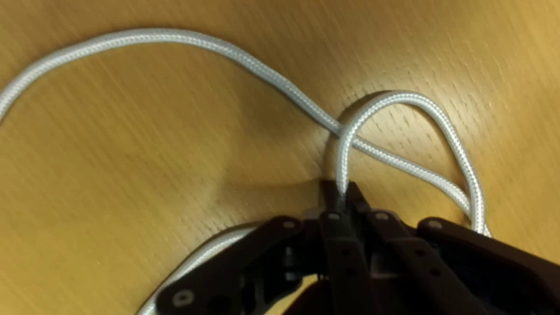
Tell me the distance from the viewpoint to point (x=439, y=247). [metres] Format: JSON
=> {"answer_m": 0.114}
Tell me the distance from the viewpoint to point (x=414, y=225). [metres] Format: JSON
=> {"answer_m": 0.175}
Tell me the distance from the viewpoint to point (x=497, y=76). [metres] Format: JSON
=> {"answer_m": 0.162}
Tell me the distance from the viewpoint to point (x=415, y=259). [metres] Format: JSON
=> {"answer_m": 0.094}
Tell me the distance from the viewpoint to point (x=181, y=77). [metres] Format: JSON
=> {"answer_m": 0.156}
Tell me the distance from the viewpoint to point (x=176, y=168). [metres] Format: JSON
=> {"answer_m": 0.164}
